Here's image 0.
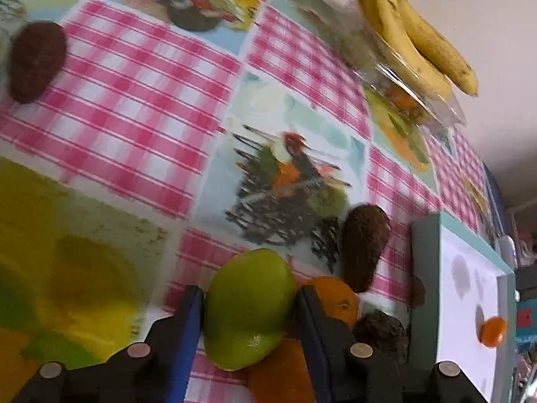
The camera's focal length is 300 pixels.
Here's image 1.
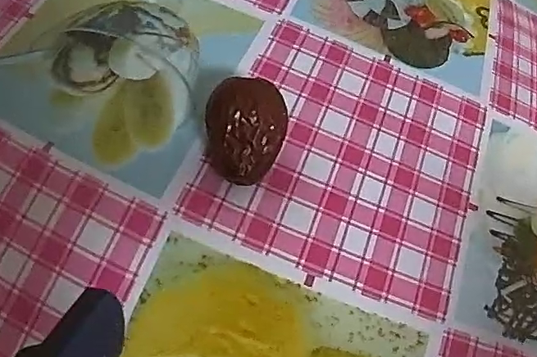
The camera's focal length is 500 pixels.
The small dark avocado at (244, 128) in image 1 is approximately 3.3 cm in width.
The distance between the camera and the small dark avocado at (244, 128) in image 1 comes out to 19.4 cm.
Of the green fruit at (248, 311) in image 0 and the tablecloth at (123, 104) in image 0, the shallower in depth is the green fruit.
